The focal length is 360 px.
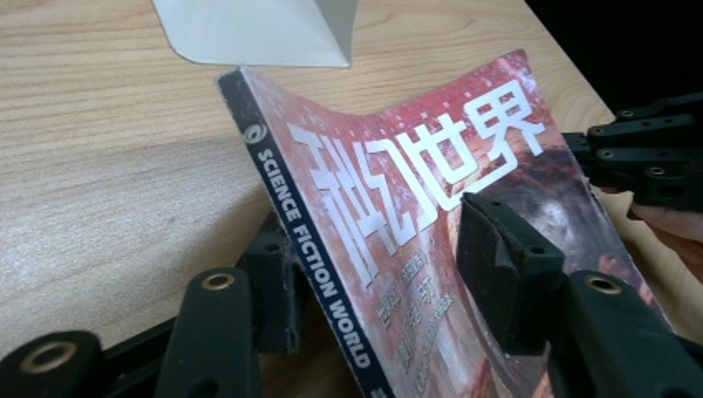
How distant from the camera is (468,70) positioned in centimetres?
26.0

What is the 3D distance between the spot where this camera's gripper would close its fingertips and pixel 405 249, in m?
0.017

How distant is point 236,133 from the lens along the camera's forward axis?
5.27 inches

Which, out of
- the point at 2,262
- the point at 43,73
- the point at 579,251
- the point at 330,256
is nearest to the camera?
the point at 330,256

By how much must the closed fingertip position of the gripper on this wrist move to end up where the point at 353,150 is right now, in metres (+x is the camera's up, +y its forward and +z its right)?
(0.024, 0.007, -0.009)

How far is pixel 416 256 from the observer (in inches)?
5.12

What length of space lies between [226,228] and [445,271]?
83mm

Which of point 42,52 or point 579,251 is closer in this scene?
point 42,52

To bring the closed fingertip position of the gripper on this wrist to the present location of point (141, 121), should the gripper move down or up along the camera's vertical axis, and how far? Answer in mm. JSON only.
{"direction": "up", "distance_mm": 33}

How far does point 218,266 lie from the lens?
109mm

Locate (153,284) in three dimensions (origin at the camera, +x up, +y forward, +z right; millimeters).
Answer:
(-23, 98, -55)

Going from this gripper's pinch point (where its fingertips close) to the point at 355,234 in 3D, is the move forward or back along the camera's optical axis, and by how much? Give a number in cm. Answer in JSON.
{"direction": "back", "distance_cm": 1.8}

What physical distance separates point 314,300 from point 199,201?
49 mm

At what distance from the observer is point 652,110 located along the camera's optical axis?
20.6 cm

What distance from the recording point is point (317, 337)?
0.115 meters

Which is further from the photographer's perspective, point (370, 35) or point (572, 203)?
point (370, 35)

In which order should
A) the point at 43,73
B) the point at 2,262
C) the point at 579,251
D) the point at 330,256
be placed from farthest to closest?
1. the point at 579,251
2. the point at 43,73
3. the point at 2,262
4. the point at 330,256

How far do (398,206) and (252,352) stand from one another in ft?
0.297

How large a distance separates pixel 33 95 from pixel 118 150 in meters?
0.027

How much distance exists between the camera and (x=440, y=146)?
6.56 inches

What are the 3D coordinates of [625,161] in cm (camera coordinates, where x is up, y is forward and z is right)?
(1.9, 18.0, 13.8)

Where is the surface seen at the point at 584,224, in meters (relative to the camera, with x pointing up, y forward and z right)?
(-0.013, 0.181, 0.118)

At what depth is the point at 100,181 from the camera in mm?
103

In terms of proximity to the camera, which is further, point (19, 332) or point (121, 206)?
point (121, 206)

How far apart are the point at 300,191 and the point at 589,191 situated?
17.9 cm

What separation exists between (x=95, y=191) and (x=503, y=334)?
0.369 feet

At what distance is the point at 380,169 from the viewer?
0.137 metres
